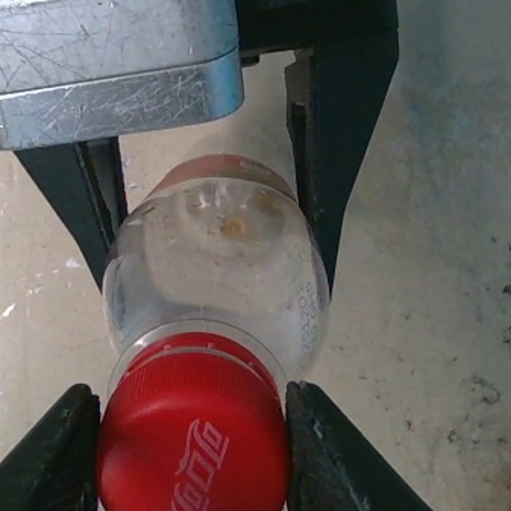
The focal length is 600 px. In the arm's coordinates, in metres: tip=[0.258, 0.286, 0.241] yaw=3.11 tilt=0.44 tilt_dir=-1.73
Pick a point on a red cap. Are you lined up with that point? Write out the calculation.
Red cap: at (193, 469)
Going straight down, the gripper lands at: (186, 402)
Error right in the picture: about 0.000 m
Error up in the picture: about -0.007 m
Picture right, in the arm's axes = (cos(yaw), sin(yaw)) = (cos(3.11), sin(3.11)) = (-1.000, 0.032)
Picture up, in the arm's axes = (-sin(yaw), cos(yaw)) = (-0.032, -1.000)
Move = error right * picture right + error up * picture up = 0.000 * (-1.000, 0.032) + (-0.007) * (-0.032, -1.000) = (0.000, 0.007) m
New position = tip + move = (0.258, 0.286) + (0.000, 0.007) = (0.258, 0.293) m
Distance to move = sqrt(0.000^2 + 0.007^2) = 0.007 m
Lined up (within 0.02 m)? 0.007 < 0.02, so yes
